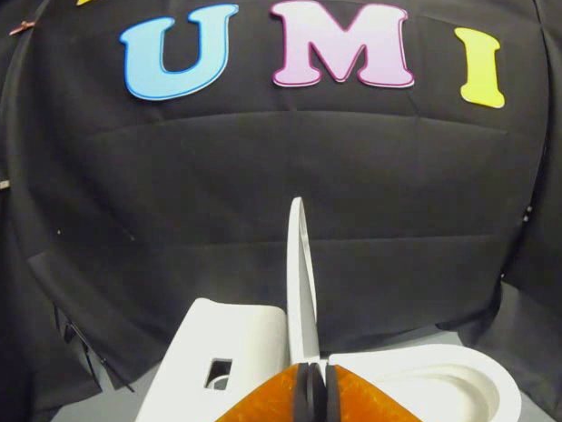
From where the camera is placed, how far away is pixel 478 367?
0.467m

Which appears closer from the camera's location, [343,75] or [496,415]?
[496,415]

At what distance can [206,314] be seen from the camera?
0.553 metres

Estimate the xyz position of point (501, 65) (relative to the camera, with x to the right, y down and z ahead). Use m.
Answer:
(0.667, -0.571, 0.612)

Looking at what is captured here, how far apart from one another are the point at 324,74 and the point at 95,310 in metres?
1.300

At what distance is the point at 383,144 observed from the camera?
29.53 inches

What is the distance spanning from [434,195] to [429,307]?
55.4cm

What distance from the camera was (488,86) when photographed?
65.0cm

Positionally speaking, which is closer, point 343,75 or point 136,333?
point 343,75

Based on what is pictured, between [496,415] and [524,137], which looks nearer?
[496,415]

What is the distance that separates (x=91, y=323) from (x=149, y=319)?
0.311m

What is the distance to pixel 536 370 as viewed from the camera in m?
0.675

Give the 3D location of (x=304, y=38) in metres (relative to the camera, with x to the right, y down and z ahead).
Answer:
(0.042, -0.534, 0.651)

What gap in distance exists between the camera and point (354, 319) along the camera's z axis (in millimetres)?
1007

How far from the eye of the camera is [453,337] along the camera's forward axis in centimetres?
117.2

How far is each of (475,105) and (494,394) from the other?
900 millimetres

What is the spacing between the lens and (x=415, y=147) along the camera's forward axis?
29.45 inches

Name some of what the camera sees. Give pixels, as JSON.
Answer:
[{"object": "white toilet lid", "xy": [300, 271]}]
